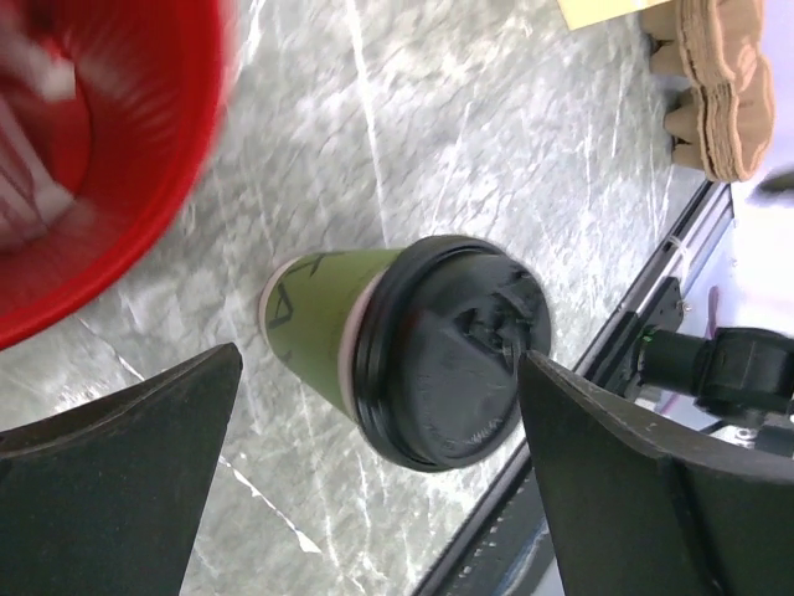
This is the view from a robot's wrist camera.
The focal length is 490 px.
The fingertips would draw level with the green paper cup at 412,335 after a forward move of 0.3 inches.
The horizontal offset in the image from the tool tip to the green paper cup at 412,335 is 0.4 inches right.
